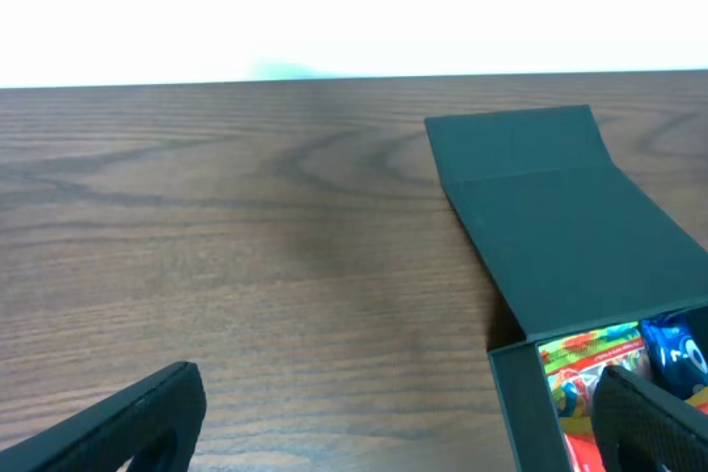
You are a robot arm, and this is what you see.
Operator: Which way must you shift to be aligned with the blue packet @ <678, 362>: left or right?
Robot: Right.
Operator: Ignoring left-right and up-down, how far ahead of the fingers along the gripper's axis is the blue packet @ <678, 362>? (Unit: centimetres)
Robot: Around 20.1 centimetres.
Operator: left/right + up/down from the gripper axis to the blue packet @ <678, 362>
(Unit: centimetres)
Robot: Right by 23.8 centimetres, down by 17.8 centimetres.
